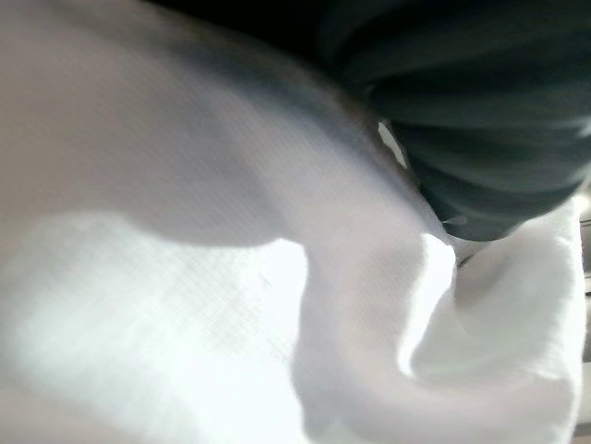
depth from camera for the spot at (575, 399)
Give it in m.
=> About 0.076 m
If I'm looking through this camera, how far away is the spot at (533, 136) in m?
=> About 0.049 m
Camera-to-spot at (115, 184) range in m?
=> About 0.063 m
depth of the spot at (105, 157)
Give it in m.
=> About 0.062 m
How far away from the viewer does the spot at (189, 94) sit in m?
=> About 0.063 m
